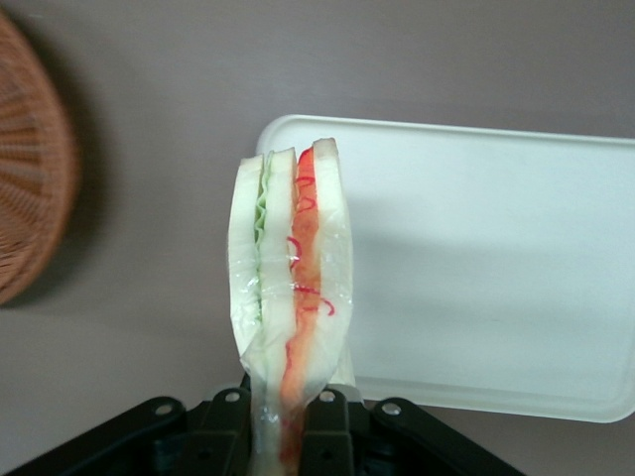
1. Can you tell how far the wrapped sandwich located at (x=292, y=288) is from the camera, in centimetres?
13.3cm
2. What depth does the camera see the cream tray located at (x=496, y=278) at, in centimetres?
35.9cm
3. Depth of point (x=581, y=272) from the viewer, in centimetres?
35.2cm
4. I want to know how far point (x=467, y=132) is from the camera. I need it in centimetres.
33.4cm
